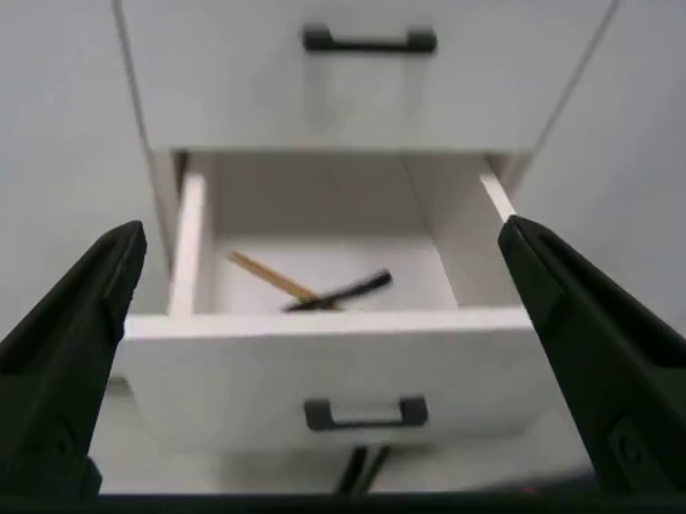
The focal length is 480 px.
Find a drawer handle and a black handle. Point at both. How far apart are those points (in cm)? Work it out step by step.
Drawer handle: at (413, 407), depth ≈ 39.1 cm
Black handle: at (419, 43), depth ≈ 35.2 cm
Difference across the image ≈ 28.2 cm
Depth difference = 39.1 − 35.2 = 3.9 cm
Total distance = √(difference across the image² + depth difference²) = √(28.2² + 3.9²) = 28.5 cm
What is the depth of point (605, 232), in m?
0.563
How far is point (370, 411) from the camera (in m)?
0.404
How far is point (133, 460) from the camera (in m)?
0.693
